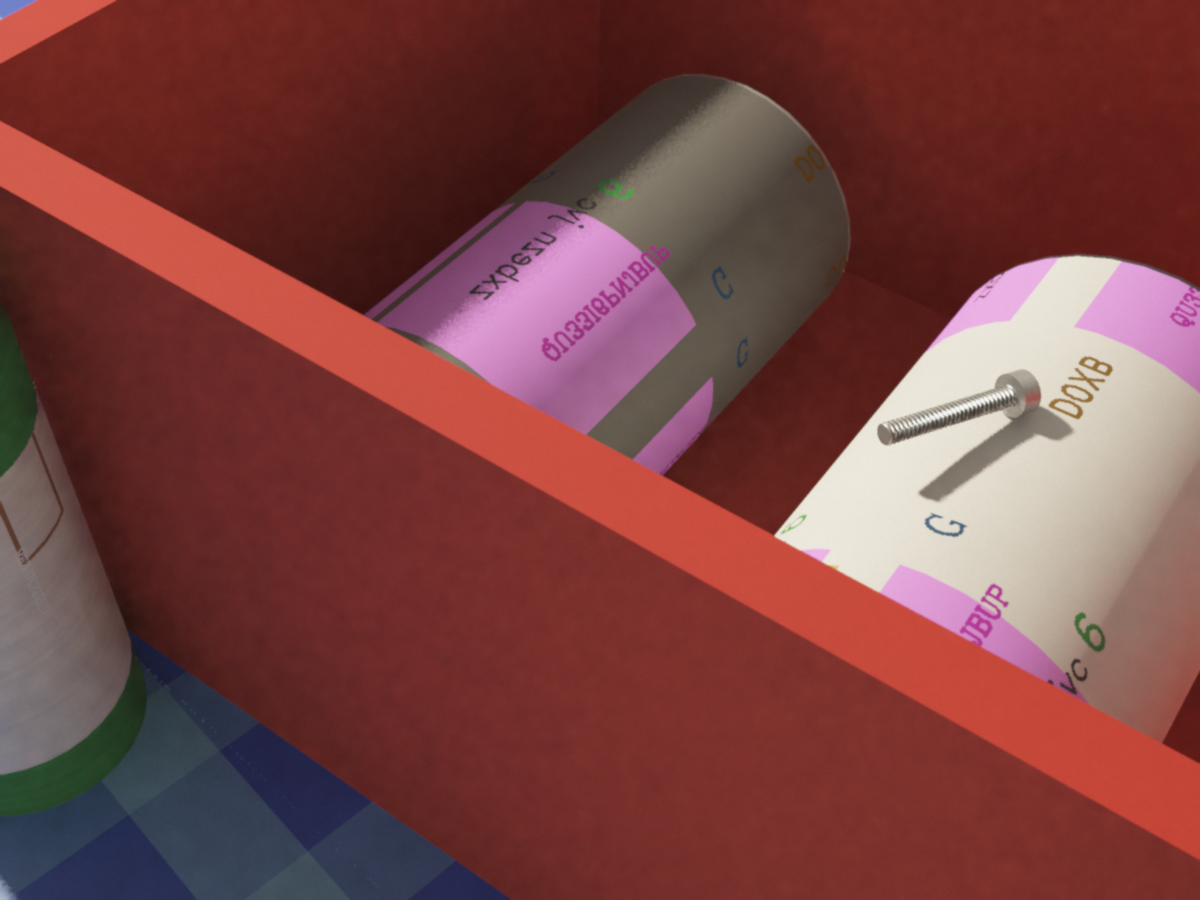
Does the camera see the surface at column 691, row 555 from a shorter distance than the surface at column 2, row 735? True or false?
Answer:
True.
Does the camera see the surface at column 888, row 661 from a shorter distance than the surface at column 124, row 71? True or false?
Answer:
True.
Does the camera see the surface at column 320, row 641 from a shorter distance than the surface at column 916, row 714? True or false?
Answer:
False.
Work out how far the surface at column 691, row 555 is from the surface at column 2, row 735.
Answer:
15.1 cm.
